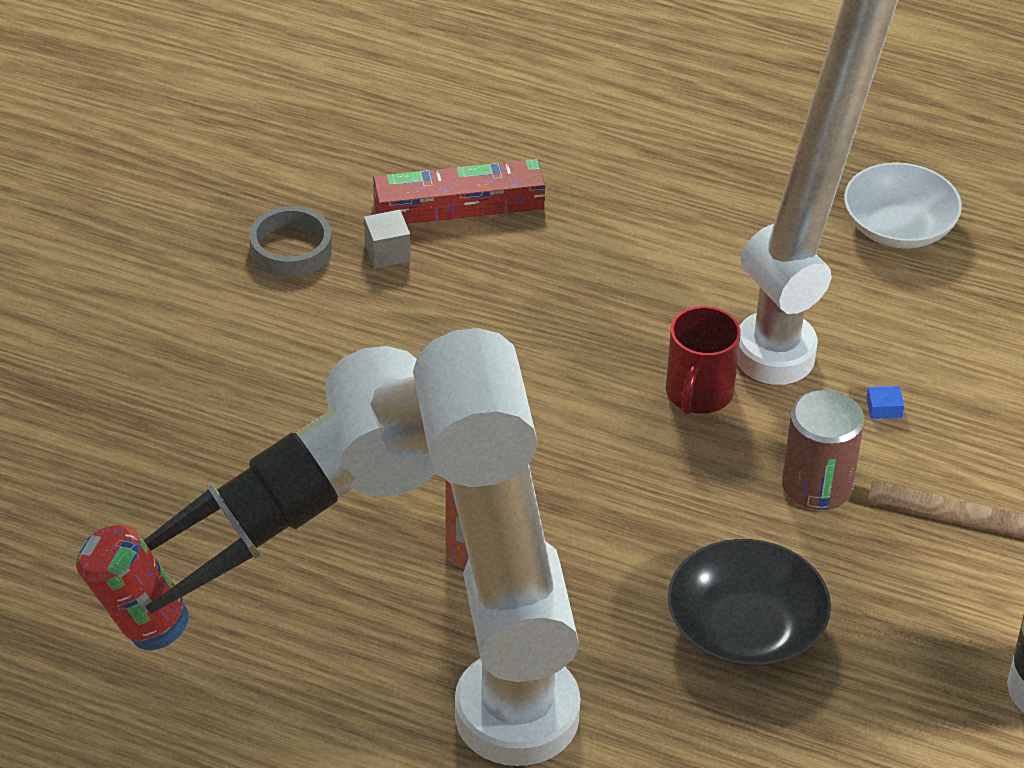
Q: What depth does the camera see the box at [461, 191] at?
A: 6.62 meters
B: 1.40 meters
C: 3.05 meters
D: 0.65 meters
A: C: 3.05 meters
Q: How far does the jar at [131, 586] lie from the point of view of this shot?
A: 2.30 meters
B: 1.47 meters
C: 3.62 meters
A: A: 2.30 meters
Q: Is the separation between the point at [349, 434] and the camera under 4 meters?
A: No
B: Yes
A: B: Yes
Q: If I drew a straight line from the box at [461, 191] to the jar at [131, 586], how long would it be?
A: 1.80 meters
B: 0.88 meters
C: 3.67 meters
D: 7.49 meters
A: B: 0.88 meters
Q: depth from camera for the point at [975, 451]
A: 1.35 meters
B: 2.83 meters
C: 12.52 meters
D: 5.95 meters
A: B: 2.83 meters
Q: depth of the can at [822, 450]
A: 0.44 meters
B: 1.47 meters
C: 2.70 meters
D: 0.80 meters
A: C: 2.70 meters
Q: farther from camera: the point at [630, 82] than the point at [550, 730]?
A: No
B: Yes
A: B: Yes
